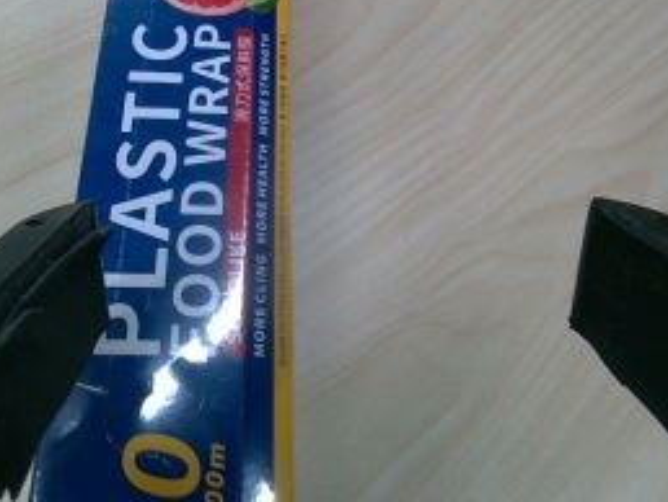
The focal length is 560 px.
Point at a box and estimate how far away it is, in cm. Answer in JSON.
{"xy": [172, 428], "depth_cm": 11.0}
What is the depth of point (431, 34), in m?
0.236
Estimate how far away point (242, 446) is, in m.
0.111
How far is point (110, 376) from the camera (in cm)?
11.1
